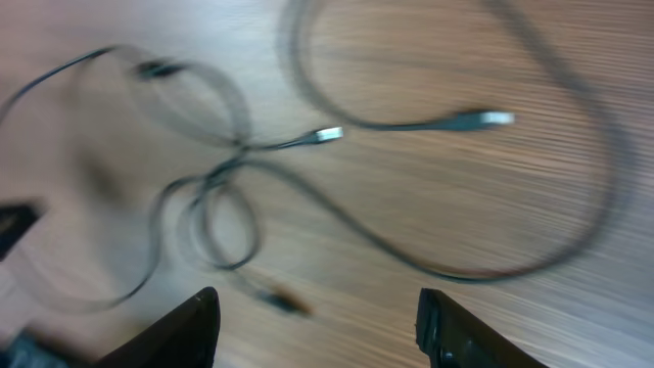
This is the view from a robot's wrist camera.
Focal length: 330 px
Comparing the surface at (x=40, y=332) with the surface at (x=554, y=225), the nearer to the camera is the surface at (x=554, y=225).
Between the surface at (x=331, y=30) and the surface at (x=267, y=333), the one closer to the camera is the surface at (x=331, y=30).
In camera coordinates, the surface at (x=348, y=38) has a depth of 9 inches.
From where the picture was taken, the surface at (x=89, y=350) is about 17 inches away.
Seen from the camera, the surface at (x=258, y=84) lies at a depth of 10 inches.
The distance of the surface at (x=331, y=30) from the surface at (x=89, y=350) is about 20 inches.
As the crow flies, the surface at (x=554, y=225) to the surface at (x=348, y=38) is 7 inches.
